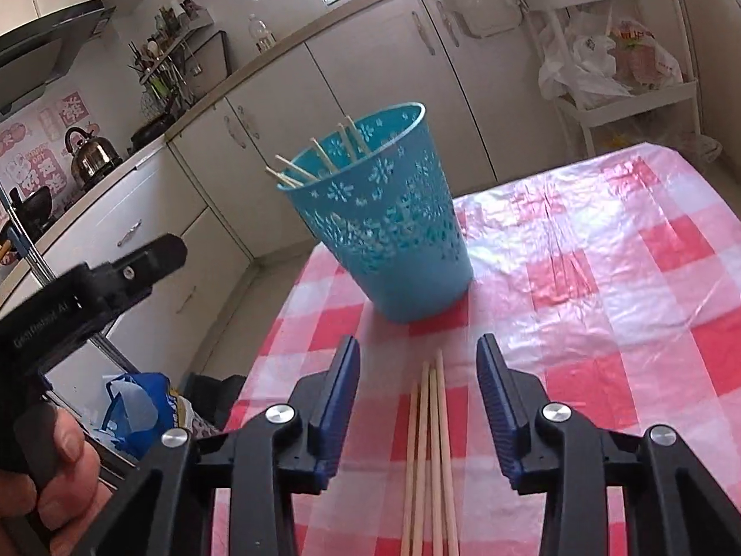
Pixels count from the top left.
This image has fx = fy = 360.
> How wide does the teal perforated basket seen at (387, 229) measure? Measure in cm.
~11.0 cm
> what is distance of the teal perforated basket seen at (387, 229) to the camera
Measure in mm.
~250 mm
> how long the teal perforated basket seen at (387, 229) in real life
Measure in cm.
~19.2 cm
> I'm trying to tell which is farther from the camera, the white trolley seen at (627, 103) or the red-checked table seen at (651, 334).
the white trolley
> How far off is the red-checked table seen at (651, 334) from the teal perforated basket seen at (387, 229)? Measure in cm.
~19.9 cm
